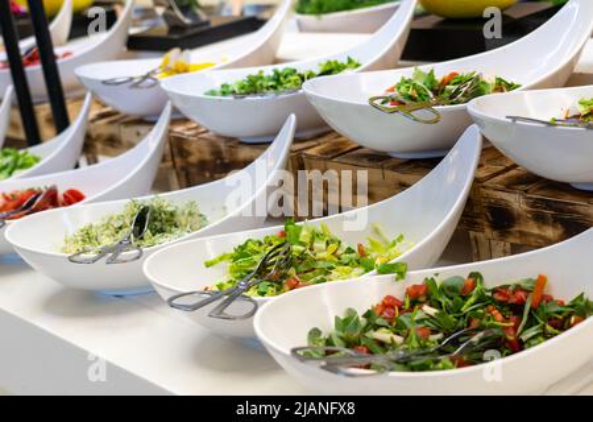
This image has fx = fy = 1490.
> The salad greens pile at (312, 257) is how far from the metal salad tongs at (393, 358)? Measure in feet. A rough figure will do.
The metal salad tongs at (393, 358) and the salad greens pile at (312, 257) are 1 ft apart.
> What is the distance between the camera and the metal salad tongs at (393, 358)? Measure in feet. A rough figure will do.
The camera is separated from the metal salad tongs at (393, 358) by 5 ft.
